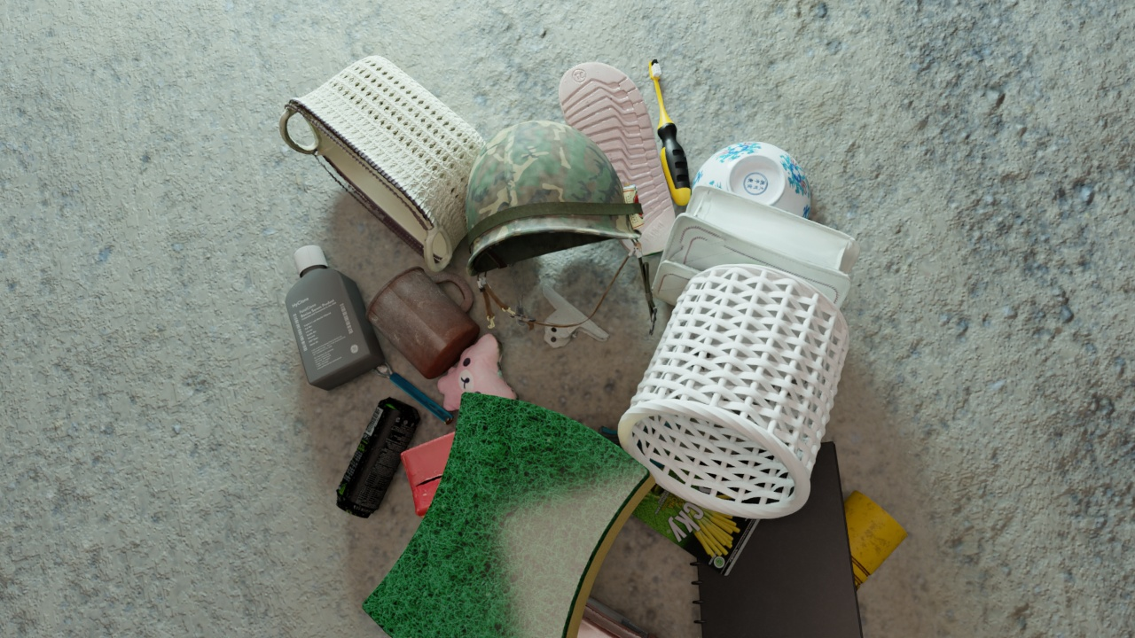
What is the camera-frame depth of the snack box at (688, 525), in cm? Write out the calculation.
Edges: (645, 495), (743, 550)
Real size parallel to the image plane ≈ 12.3 cm
Apparent size = √((743 − 645)² + (550 − 495)²) = 112 px
Focal length ≈ 810 px
Depth = focal length × real size / apparent size = 810 × 12.3 / 112 = 89.0 cm
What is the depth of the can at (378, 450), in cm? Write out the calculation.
Edges: (403, 402), (350, 513)
Real size parallel to the image plane ≈ 14.5 cm
Apparent size = √((403 − 350)² + (513 − 402)²) = 123 px
Depth = focal length × real size / apparent size = 810 × 14.5 / 123 = 95.5 cm
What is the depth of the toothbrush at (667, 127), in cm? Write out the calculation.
Edges: (652, 60), (683, 207)
Real size parallel to the image plane ≈ 18.4 cm
Apparent size = √((683 − 652)² + (207 − 60)²) = 150 px
Depth = focal length × real size / apparent size = 810 × 18.4 / 150 = 99.4 cm
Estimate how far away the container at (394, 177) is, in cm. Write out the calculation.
Edges: (287, 102), (455, 249)
Real size parallel to the image plane ≈ 26.2 cm
Apparent size = √((455 − 287)² + (249 − 102)²) = 223 px
Depth = focal length × real size / apparent size = 810 × 26.2 / 223 = 95.2 cm
